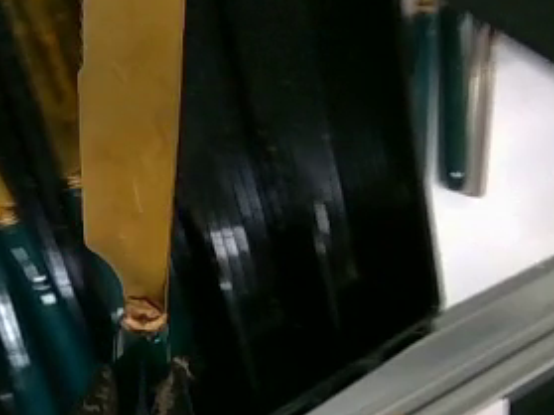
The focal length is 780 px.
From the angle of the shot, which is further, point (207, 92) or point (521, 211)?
point (521, 211)

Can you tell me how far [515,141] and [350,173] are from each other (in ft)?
0.436

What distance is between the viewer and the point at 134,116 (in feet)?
0.385

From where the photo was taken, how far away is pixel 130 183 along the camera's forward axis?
0.400 ft

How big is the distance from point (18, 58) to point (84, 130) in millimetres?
137

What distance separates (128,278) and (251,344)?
0.606 ft

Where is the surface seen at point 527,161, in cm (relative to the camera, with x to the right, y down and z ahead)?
(12.6, -2.2, 42.4)

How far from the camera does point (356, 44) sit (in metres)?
0.293

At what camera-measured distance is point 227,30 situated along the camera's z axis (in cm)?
28.5

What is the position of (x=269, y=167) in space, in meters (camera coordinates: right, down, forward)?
(-0.004, -0.015, 0.307)

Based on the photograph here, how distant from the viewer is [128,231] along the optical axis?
12.5 centimetres

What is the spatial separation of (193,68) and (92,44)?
0.169 metres

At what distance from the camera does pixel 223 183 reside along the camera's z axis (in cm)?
29.6

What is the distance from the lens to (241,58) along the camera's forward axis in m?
0.290

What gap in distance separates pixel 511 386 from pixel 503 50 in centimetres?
18.2

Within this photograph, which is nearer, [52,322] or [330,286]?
[52,322]

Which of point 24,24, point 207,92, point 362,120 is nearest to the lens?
point 24,24

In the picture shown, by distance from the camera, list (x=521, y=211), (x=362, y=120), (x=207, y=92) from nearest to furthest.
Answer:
(x=207, y=92)
(x=362, y=120)
(x=521, y=211)

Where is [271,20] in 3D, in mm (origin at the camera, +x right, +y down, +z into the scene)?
(-3, -66, 291)

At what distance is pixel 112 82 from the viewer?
11.5cm

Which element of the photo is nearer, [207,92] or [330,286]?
[207,92]

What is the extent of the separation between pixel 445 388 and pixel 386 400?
0.045 m

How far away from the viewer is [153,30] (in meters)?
0.113
